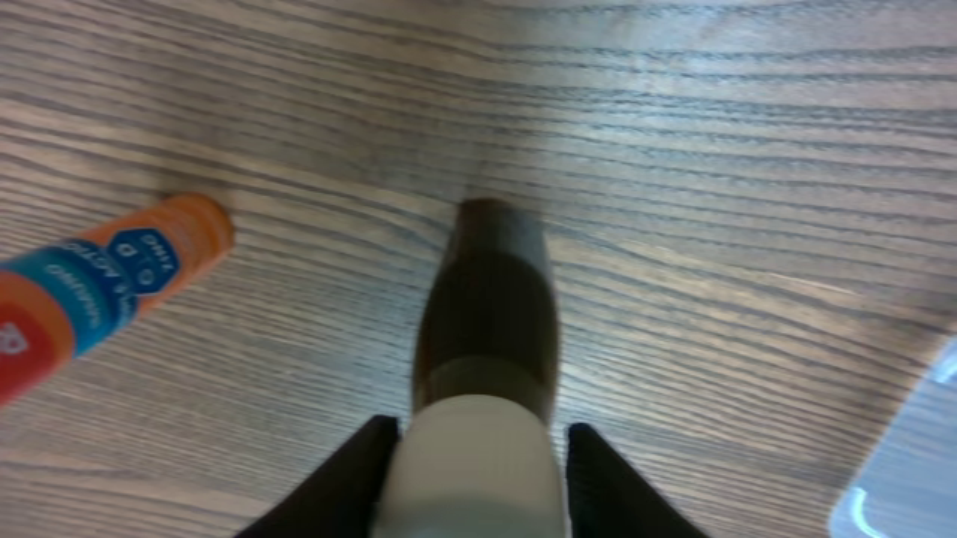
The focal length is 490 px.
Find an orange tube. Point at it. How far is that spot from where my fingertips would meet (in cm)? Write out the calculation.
Where the fingertips would meet: at (475, 441), depth ≈ 9.5 cm
Orange tube: at (111, 277), depth ≈ 12.3 cm
Ahead = object depth - fingertip depth = 12.3 - 9.5 = 2.8 cm
Right of the fingertips ≈ -9.3 cm
Down from the fingertips ≈ -3.2 cm
Straight-line distance = √(ahead² + right² + down²) = √(2.8² + (-9.3)² + (-3.2)²) = 10.2 cm
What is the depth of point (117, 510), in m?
0.235
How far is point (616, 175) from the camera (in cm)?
15.5
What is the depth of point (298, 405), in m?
0.201
